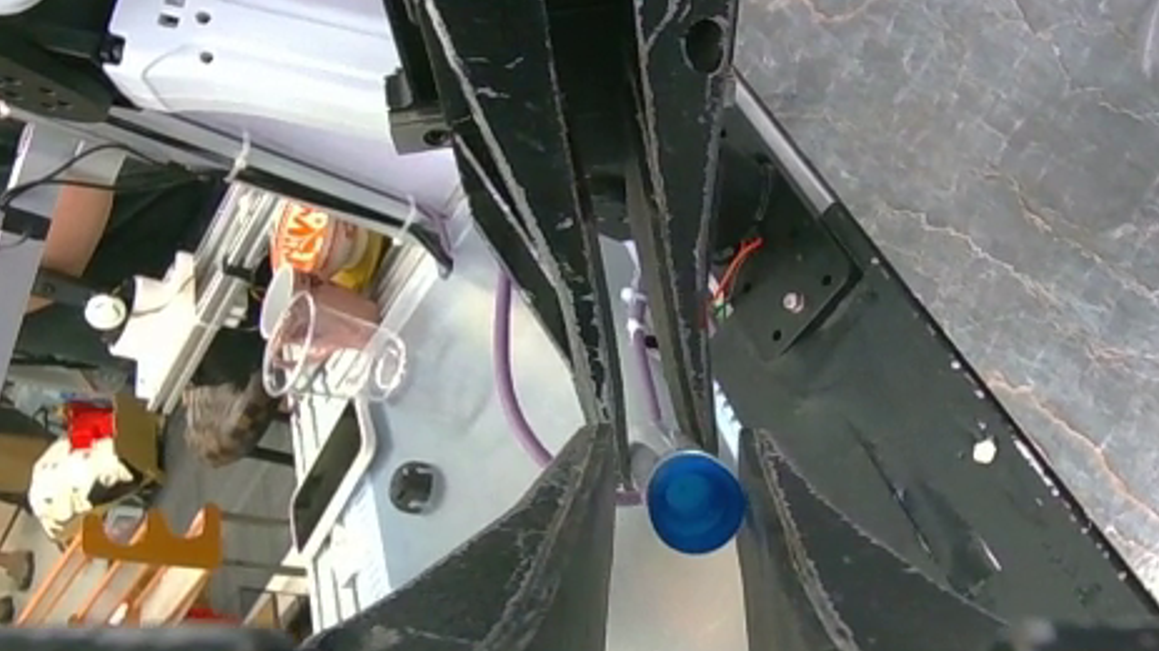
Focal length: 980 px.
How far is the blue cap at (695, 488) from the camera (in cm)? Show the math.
Real size: about 1.3 cm
Edge pixels: (695, 451), (695, 552)
Apparent size = 552 - 451 = 101 px
Distance = focal length * real size / apparent size = 980 * 1.3 / 101 = 12.6 cm
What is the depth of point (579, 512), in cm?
10.6
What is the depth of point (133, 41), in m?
0.427
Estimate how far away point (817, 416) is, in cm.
48.6
